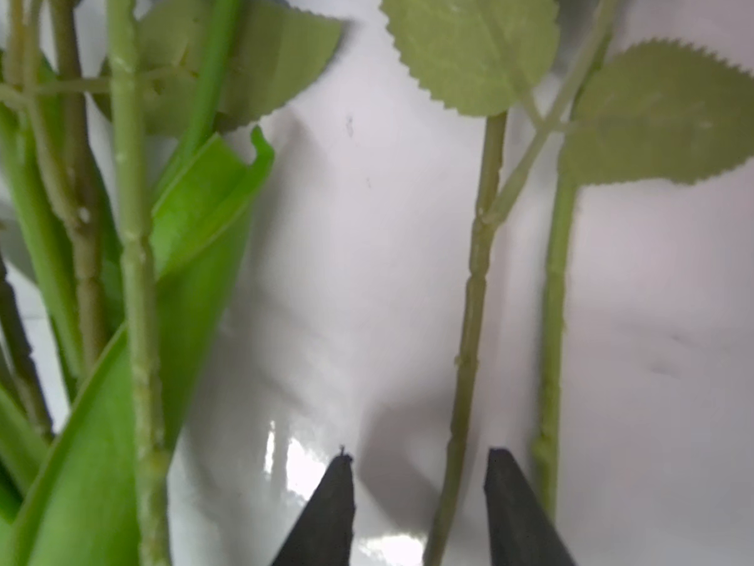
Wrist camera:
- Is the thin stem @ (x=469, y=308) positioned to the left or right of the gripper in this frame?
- Right!
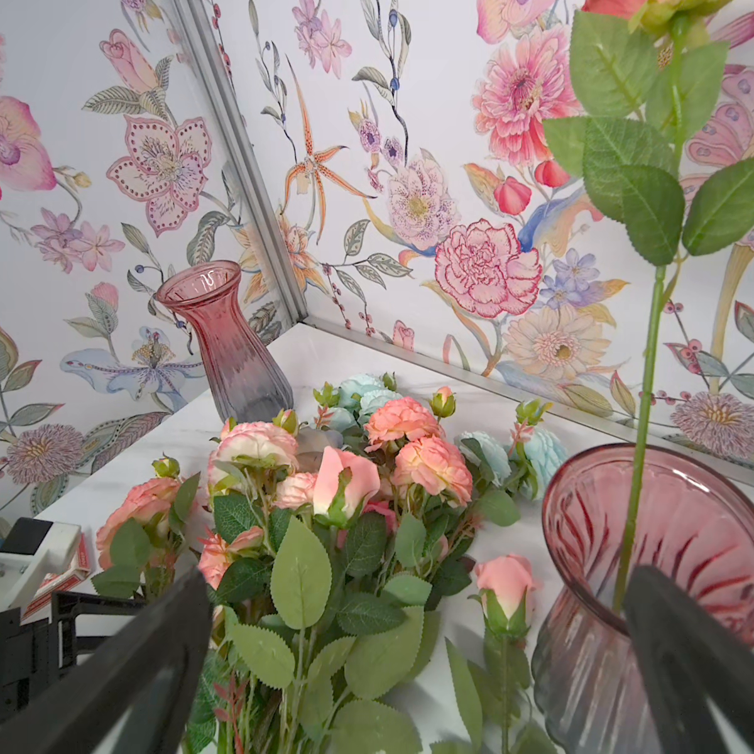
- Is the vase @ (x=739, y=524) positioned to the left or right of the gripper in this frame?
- Right!
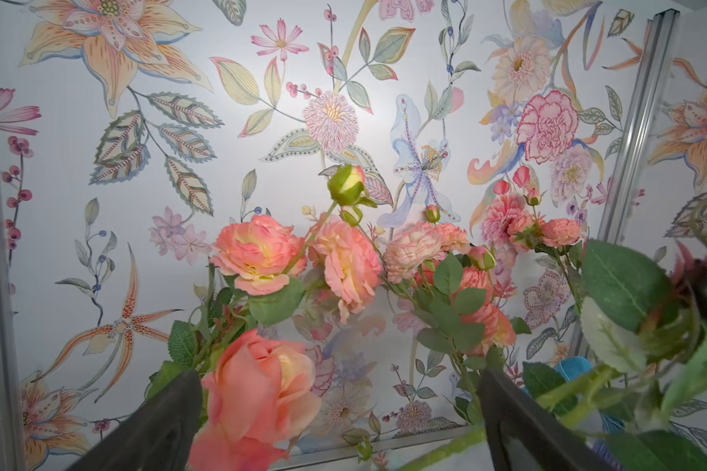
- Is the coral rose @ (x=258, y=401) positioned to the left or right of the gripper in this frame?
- Left!
